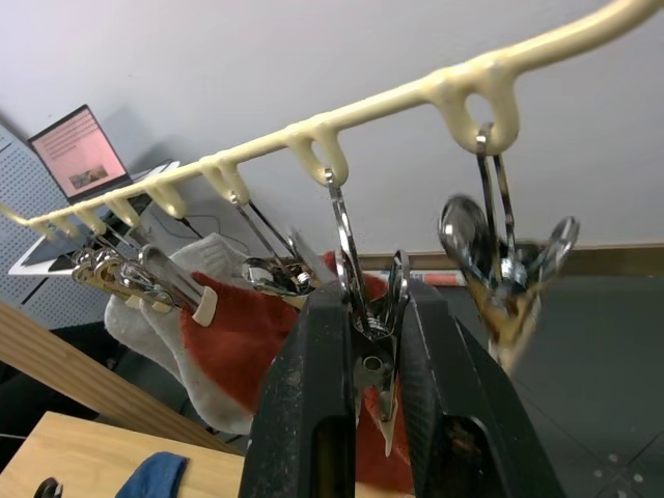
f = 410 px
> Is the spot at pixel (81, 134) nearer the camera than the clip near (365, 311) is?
no
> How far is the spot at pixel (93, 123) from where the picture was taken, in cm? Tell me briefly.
From where the picture was taken, the spot at pixel (93, 123) is about 113.7 centimetres away.
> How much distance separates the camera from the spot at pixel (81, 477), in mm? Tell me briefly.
The spot at pixel (81, 477) sits 489 millimetres from the camera.
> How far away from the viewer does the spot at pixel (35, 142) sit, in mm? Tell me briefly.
The distance between the lens and the spot at pixel (35, 142) is 1283 millimetres.
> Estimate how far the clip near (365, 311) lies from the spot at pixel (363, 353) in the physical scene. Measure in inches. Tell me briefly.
The distance separating the spot at pixel (363, 353) and the clip near (365, 311) is roughly 0.4 inches.
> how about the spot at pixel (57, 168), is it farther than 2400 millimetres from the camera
no
